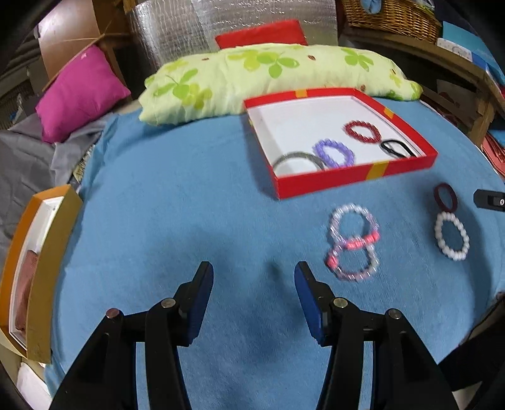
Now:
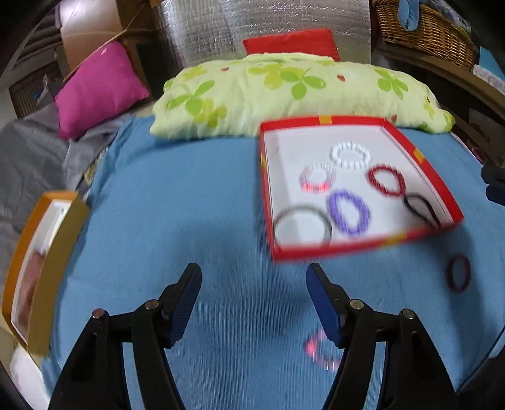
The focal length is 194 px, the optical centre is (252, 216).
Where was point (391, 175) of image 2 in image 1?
[366, 128]
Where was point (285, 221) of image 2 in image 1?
[281, 165]
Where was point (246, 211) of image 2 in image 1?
[244, 165]
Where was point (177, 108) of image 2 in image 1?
[165, 94]
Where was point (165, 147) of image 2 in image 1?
[153, 135]
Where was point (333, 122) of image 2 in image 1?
[308, 94]
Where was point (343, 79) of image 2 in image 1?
[313, 59]
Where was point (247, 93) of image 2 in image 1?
[229, 76]
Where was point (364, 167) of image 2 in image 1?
[341, 124]
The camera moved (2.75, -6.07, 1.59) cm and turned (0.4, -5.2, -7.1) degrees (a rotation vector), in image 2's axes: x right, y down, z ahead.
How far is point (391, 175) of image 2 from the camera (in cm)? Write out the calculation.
Match in image 1: (366, 128)
Lens distortion: too large to triangulate
Depth by eye ≈ 23.2 cm
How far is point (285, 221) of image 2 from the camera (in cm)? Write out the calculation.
Match in image 1: (281, 165)
Lens distortion: small
Without the rotation = (281, 165) rotated by (-0.4, 5.2, 7.1) degrees = (305, 171)
Parallax in y = 171 - 221 = -50 px
Pixels from centre = 171 - 216 = -45 px
Depth = (focal length × move down - pixels from centre × move ahead) / parallax = (194 × (-6.07) - (-45) × 1.59) / (-50) = (-1177.58 - (-71.55)) / (-50) = -1106.03 / (-50) = 22.1 cm
